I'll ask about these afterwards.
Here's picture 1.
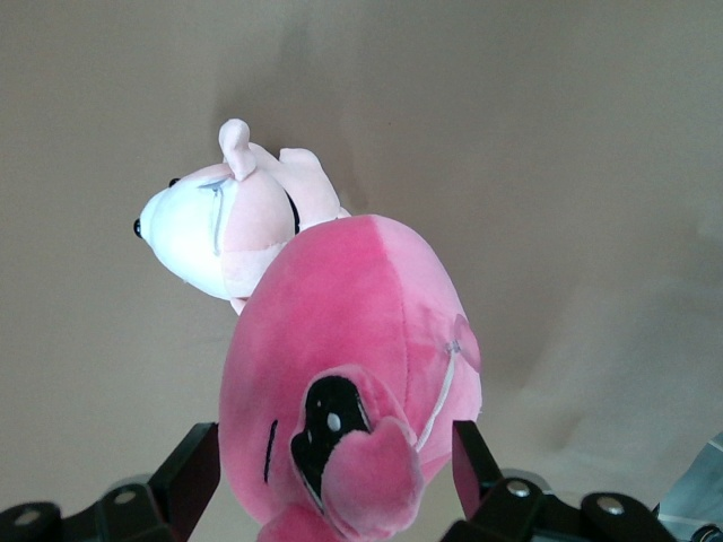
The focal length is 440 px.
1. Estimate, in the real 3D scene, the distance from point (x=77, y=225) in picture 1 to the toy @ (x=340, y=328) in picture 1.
42.6 centimetres or so.
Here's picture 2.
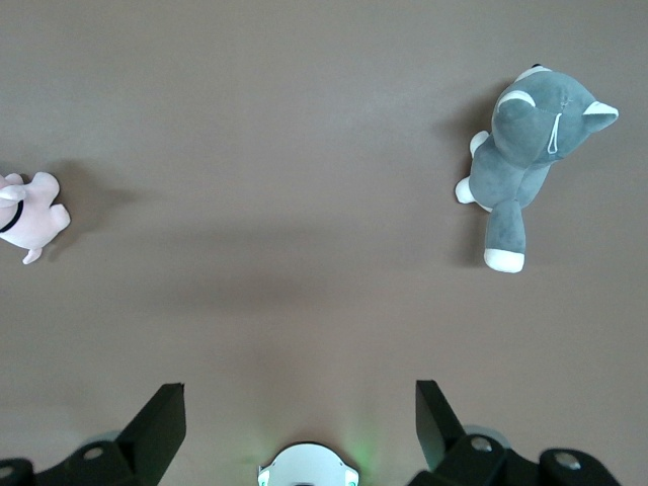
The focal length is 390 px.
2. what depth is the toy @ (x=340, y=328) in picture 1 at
I'd say 15.3 centimetres.
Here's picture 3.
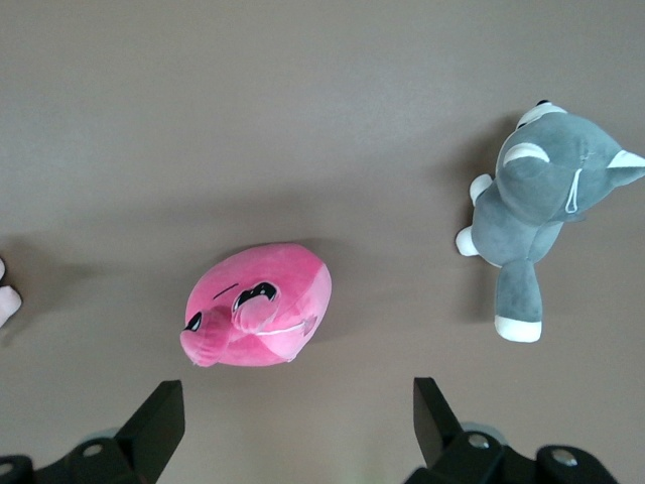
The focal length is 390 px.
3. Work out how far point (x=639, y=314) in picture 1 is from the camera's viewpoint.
55.8 centimetres.
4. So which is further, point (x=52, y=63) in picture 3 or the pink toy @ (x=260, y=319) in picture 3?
My answer is point (x=52, y=63) in picture 3.
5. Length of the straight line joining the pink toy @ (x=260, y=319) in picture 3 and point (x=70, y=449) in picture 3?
Estimated: 51.0 centimetres.
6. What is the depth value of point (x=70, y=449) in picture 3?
Around 62.5 centimetres.
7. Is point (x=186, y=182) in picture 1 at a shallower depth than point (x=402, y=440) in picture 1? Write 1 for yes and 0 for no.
0
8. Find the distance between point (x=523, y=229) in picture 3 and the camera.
Its depth is about 44.2 centimetres.
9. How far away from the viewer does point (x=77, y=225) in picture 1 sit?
Maybe 45.4 centimetres.
